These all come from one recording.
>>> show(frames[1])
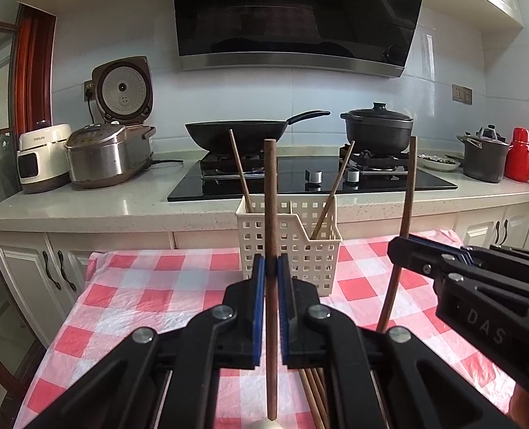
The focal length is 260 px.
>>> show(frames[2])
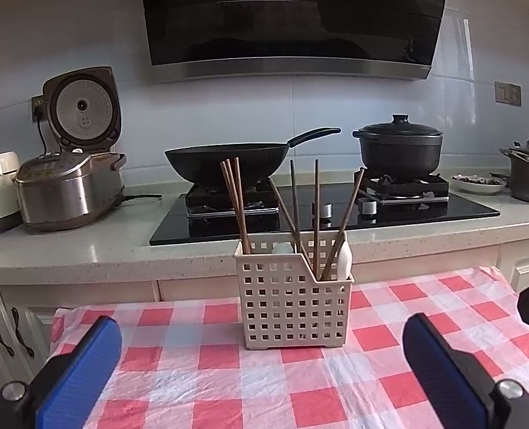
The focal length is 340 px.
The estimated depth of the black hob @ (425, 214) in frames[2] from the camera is 72.5cm.
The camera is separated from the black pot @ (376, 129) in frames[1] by 68.5cm.
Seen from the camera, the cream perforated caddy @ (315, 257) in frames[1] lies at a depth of 36.8cm.
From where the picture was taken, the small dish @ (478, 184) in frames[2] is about 91.4cm away.
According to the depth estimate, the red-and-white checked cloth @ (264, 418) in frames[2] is 33.0cm from the camera.
